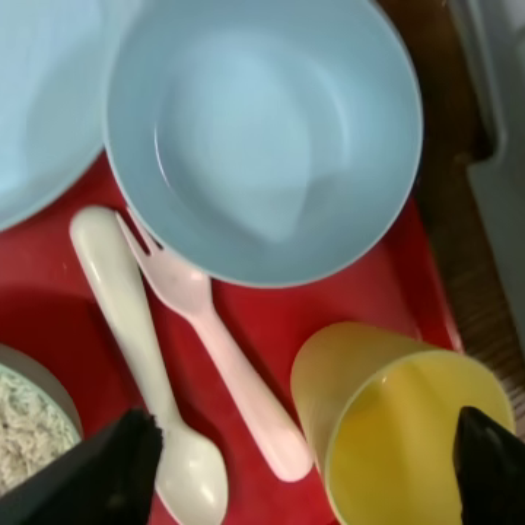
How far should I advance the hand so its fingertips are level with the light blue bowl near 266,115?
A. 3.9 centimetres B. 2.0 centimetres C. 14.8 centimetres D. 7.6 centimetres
C. 14.8 centimetres
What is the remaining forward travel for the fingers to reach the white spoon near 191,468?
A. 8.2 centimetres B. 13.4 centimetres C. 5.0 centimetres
A. 8.2 centimetres
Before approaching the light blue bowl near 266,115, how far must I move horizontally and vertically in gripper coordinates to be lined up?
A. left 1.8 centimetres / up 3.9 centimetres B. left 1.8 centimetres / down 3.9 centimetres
A. left 1.8 centimetres / up 3.9 centimetres
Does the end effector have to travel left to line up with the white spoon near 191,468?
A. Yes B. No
A. Yes
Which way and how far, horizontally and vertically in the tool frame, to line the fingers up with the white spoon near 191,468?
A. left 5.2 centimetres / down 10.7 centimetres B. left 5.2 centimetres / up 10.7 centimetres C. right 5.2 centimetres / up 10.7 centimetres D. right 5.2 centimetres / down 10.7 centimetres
A. left 5.2 centimetres / down 10.7 centimetres
